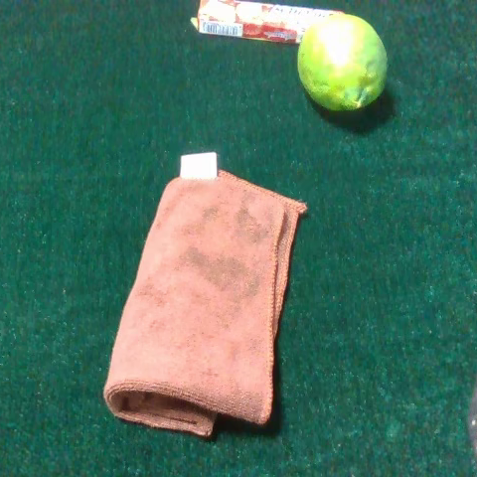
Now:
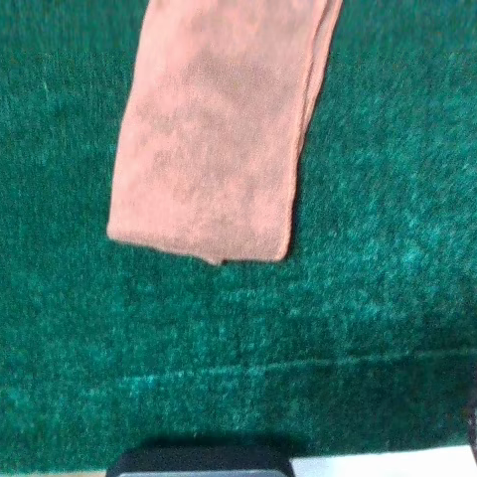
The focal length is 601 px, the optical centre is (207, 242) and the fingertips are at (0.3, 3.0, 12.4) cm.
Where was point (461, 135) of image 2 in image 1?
[411, 323]
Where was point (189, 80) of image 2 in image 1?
[180, 267]
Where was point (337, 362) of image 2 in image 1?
out of view
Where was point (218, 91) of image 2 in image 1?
[203, 277]
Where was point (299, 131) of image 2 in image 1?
[272, 313]
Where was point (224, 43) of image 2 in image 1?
[206, 243]
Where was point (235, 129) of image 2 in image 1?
[217, 306]
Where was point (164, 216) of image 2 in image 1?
[157, 365]
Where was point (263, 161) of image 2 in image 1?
[244, 332]
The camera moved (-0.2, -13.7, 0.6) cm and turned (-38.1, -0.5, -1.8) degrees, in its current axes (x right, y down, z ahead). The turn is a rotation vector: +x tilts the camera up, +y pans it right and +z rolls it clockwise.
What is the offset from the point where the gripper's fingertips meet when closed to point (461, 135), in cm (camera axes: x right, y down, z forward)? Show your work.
In image 1: (411, 323)
Lens distortion: small
Corrected for the turn = (411, 323) rotated by (38.1, 0.5, 1.8) degrees = (451, -103)
Parallax in y = -103 - 135 = -238 px
Pixels from centre = -103 - 242 = -345 px
Depth = (focal length * move down - pixels from centre * move ahead) / parallax = (601 * (-13.7) - (-345) * 0.6) / (-238) = (-8233.7 - (-207)) / (-238) = -8026.7 / (-238) = 33.7 cm
Right of the camera ≈ 14.1 cm
Down from the camera ≈ -5.9 cm
Offset = (right, down, depth) - fingertips = (14.1, -5.9, 33.7) - (0.3, 3.0, 12.4) = (13.8, -8.9, 21.3) cm
Between the fingers? no
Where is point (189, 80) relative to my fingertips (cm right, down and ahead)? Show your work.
In image 1: (180, 267)
Lens distortion: small
Corrected for the turn = (180, 267) rotated by (38.1, 0.5, 1.8) degrees = (186, -191)
Parallax in y = -191 - 80 = -271 px
Pixels from centre = -191 - 242 = -433 px
Depth = (focal length * move down - pixels from centre * move ahead) / parallax = (601 * (-13.7) - (-433) * 0.6) / (-271) = (-8233.7 - (-259.8)) / (-271) = -7973.9 / (-271) = 29.4 cm
Right of the camera = (x - centre x) * depth / focal length = (189 - 207) * 29.4 / 601 = -0.9 cm
Down from the camera = (y - centre y) * depth / focal length = (80 - 242) * 29.4 / 601 = -7.9 cm
Offset = (right, down, depth) - fingertips = (-0.9, -7.9, 29.4) - (0.3, 3.0, 12.4) = (-1.2, -10.9, 17.0) cm
Between the fingers? no
